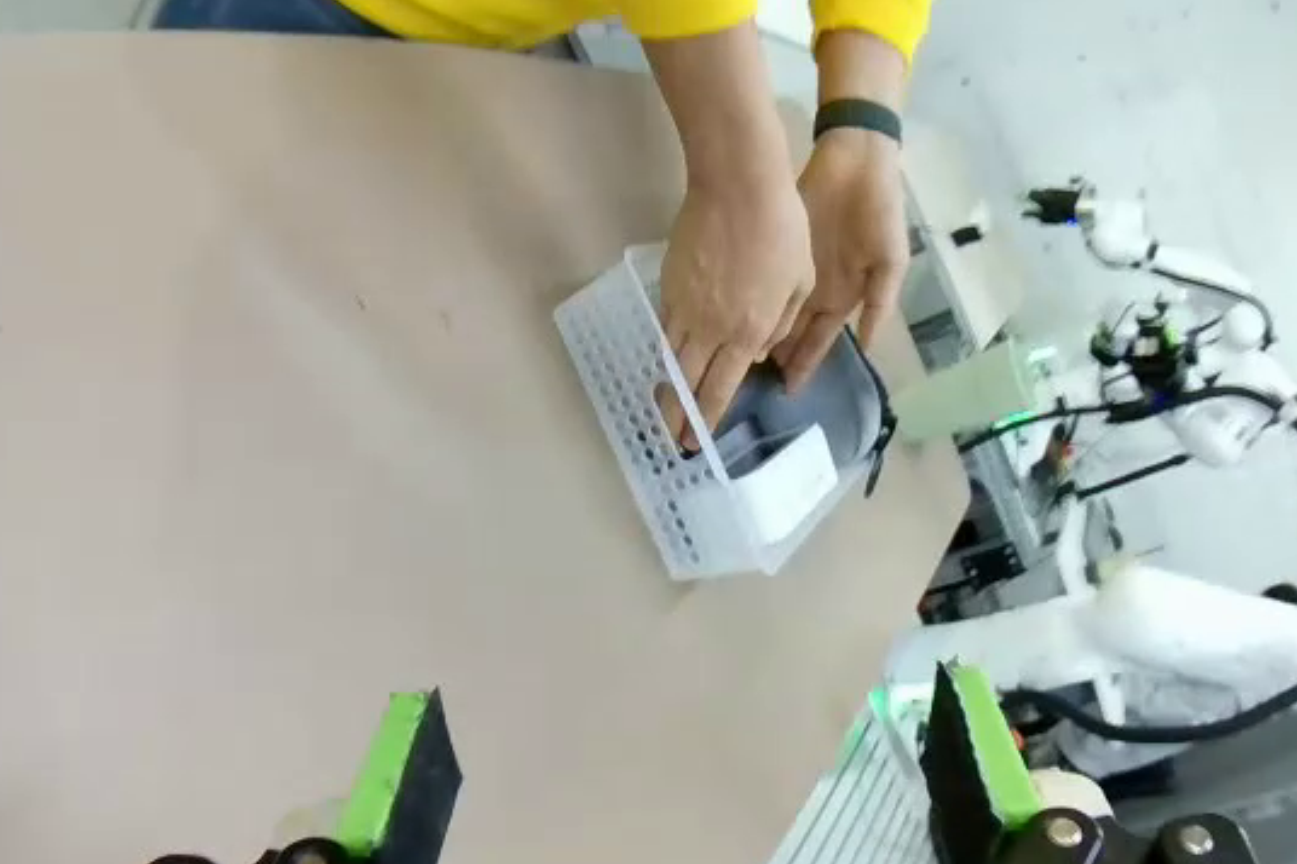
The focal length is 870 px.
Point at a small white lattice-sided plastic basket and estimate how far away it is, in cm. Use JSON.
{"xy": [695, 511], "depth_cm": 54.0}
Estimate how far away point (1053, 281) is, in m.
3.08
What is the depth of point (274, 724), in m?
0.33
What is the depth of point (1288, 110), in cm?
231.3
